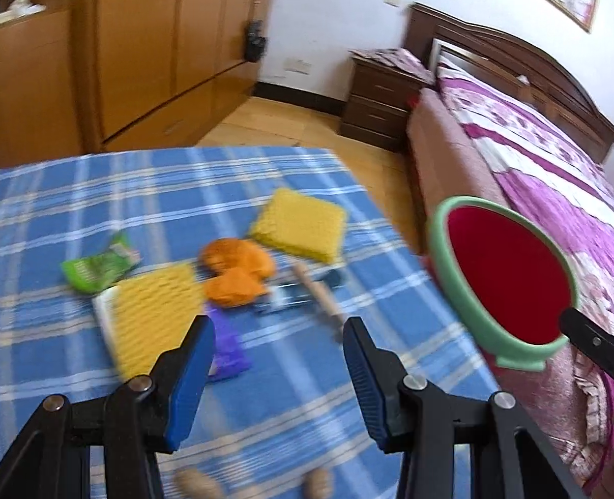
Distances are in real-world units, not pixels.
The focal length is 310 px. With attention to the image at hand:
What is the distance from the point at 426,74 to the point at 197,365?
2016 mm

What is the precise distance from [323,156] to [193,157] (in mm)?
189

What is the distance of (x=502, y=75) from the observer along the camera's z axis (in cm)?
155.5

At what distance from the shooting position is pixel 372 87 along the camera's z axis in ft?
5.33

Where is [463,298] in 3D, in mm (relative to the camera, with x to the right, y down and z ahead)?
(154, 48, 278)

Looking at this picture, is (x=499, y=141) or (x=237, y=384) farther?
(x=499, y=141)

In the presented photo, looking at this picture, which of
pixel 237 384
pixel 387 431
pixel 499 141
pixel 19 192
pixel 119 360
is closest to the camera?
pixel 387 431

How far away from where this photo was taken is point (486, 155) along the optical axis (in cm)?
95.2

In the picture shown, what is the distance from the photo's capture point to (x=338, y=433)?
7.24 inches

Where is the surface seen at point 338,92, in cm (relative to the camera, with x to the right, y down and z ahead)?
(23.9, -110.0, 200.7)

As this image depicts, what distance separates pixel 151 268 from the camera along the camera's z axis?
240mm

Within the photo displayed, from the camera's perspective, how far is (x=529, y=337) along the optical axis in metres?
0.37

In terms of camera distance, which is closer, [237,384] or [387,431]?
[387,431]

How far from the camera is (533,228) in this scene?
383 mm

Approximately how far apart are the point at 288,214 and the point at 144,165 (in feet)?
0.65

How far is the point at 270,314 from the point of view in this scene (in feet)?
0.79

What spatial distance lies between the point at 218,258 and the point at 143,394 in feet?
0.60

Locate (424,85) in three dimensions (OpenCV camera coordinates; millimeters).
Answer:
(706, -953, 1567)

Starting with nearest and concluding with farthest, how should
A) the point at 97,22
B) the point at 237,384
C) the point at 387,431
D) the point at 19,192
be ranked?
1. the point at 387,431
2. the point at 237,384
3. the point at 19,192
4. the point at 97,22

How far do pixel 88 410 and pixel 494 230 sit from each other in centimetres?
50.7

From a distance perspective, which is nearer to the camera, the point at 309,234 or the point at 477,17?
the point at 309,234

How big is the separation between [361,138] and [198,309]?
187.6 cm

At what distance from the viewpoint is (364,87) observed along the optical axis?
163.5 centimetres
